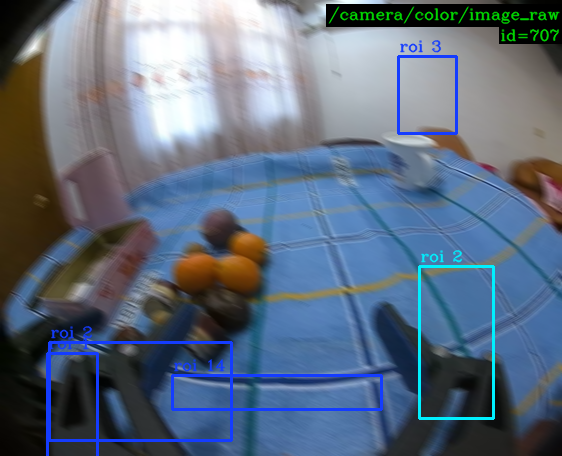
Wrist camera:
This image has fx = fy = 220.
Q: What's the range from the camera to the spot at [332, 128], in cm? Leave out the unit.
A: 228.8
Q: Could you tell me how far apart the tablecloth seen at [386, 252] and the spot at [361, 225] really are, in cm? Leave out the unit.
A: 6.5
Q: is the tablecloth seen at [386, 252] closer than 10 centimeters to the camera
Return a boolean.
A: false
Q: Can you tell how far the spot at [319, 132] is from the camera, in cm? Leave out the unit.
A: 230.3
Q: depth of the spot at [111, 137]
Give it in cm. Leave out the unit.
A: 76.5
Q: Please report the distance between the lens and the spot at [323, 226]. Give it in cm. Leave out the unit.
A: 27.5
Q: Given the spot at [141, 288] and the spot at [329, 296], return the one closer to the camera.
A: spot at [329, 296]
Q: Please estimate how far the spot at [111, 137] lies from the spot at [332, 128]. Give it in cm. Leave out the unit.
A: 228.2
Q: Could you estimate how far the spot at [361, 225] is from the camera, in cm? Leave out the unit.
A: 26.2
